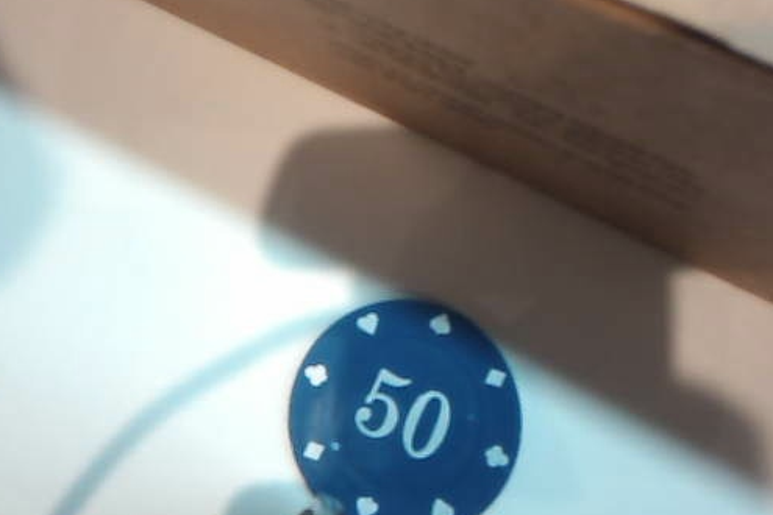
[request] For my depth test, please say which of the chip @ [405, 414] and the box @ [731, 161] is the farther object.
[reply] the chip
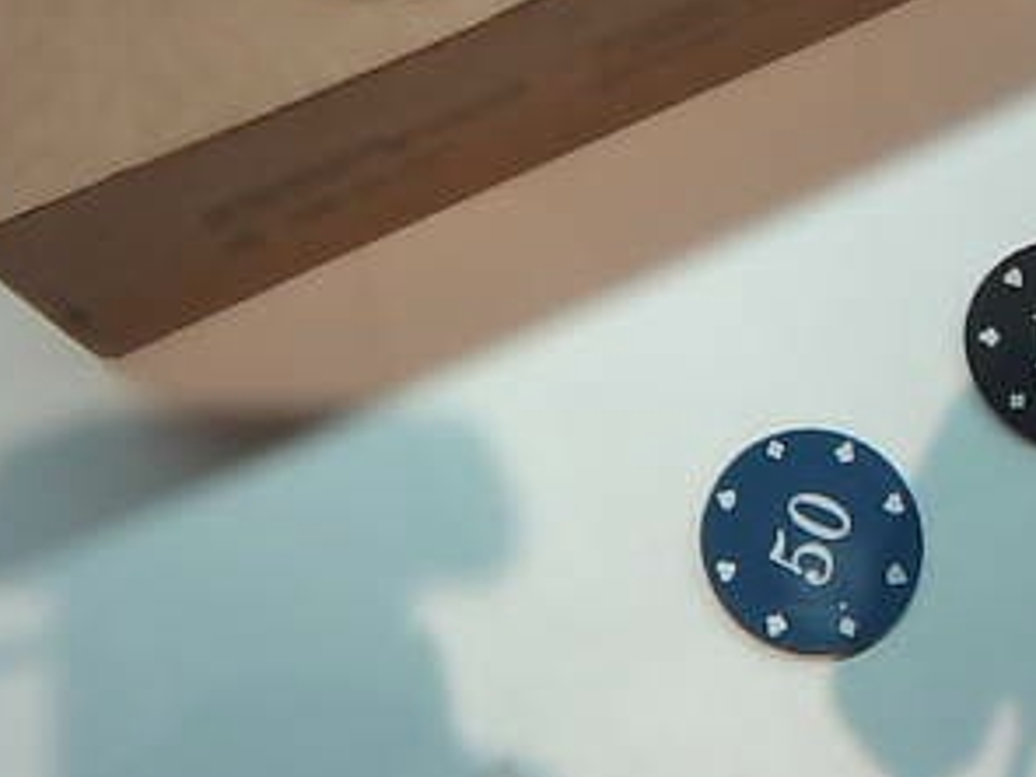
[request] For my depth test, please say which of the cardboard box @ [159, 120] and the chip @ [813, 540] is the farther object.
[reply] the chip
